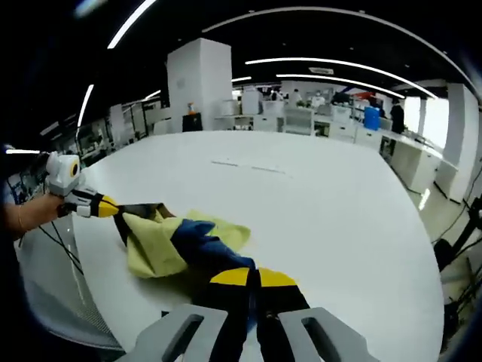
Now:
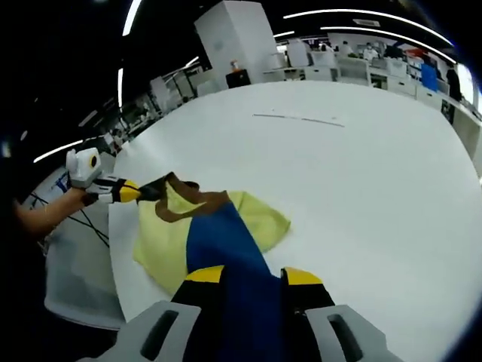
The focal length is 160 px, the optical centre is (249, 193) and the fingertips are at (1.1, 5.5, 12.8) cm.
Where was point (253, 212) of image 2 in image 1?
[222, 228]
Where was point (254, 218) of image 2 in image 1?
[224, 232]
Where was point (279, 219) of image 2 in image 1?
[243, 231]
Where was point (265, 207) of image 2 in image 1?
[231, 224]
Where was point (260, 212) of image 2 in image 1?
[228, 228]
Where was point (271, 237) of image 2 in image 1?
[238, 243]
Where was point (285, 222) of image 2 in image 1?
[248, 232]
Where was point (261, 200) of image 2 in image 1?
[227, 221]
